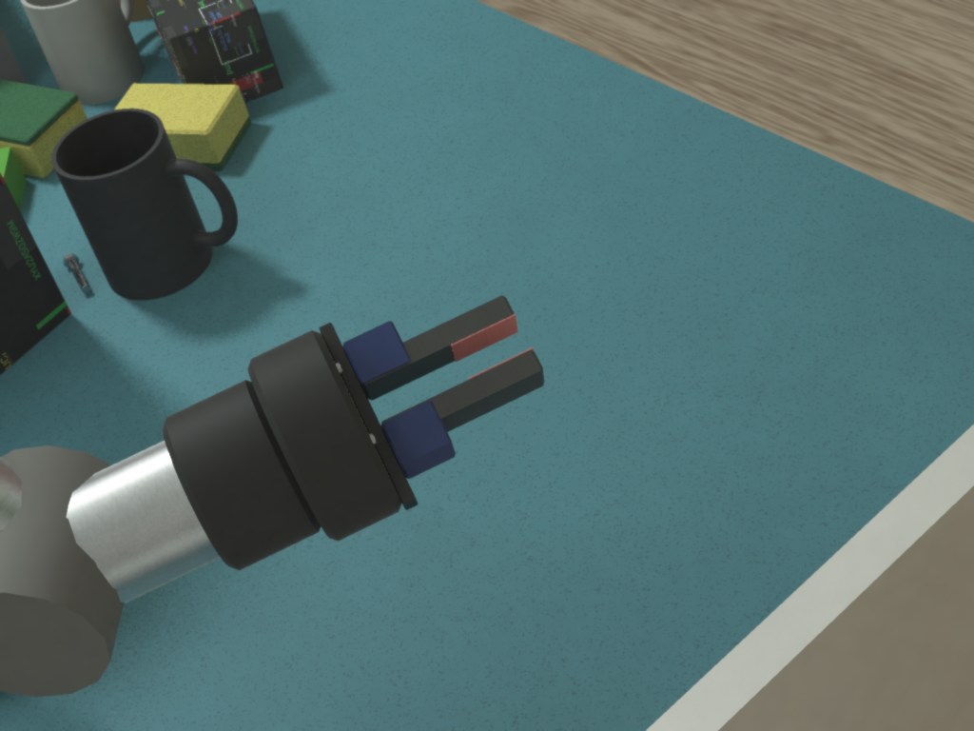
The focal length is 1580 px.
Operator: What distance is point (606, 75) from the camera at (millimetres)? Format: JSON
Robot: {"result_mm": 1107}
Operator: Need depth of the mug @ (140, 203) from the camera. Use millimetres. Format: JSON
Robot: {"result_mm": 975}
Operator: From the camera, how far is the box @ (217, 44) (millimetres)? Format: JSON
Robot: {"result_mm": 1131}
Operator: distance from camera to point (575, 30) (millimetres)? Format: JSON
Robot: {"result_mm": 2493}
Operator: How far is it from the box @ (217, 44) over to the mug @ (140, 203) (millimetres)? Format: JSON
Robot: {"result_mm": 204}
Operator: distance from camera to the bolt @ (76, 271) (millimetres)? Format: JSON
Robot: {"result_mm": 1049}
